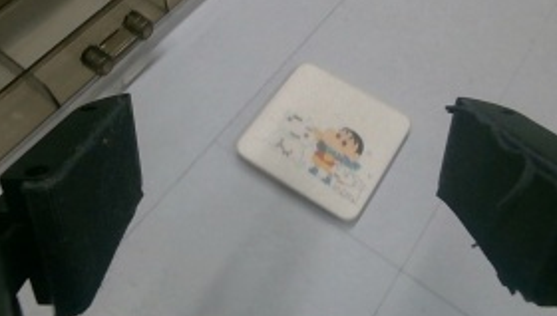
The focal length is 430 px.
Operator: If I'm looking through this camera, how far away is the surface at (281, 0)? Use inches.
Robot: 8.8 in
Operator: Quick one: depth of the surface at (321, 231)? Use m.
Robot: 0.171 m
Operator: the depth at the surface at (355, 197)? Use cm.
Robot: 17.4 cm
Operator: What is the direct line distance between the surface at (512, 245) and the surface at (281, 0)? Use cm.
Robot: 17.5 cm
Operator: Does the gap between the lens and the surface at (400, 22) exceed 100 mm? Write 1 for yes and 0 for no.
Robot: 1
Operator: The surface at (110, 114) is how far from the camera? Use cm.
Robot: 9.3 cm
